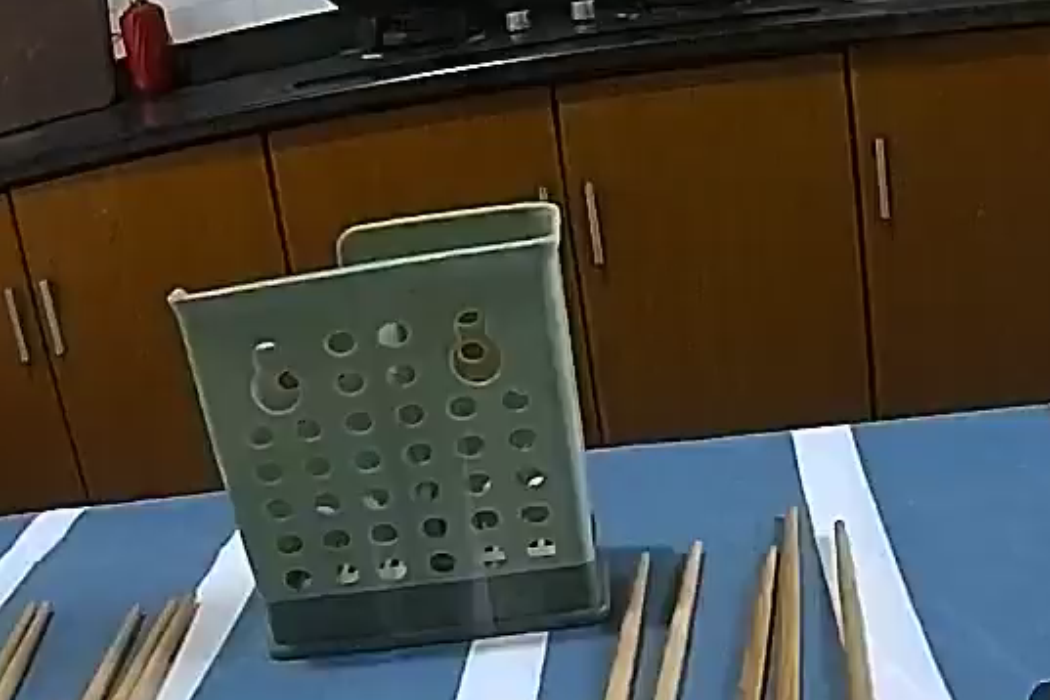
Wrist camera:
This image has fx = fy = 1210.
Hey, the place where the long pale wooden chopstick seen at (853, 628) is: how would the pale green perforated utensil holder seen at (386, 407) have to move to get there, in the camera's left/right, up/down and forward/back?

right: 16.0 centimetres / down: 7.6 centimetres / forward: 0.5 centimetres

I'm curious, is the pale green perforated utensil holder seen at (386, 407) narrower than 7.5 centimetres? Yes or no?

no

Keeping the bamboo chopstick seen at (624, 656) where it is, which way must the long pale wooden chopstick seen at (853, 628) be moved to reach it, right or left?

left

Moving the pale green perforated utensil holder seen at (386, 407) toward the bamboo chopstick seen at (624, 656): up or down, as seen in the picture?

down

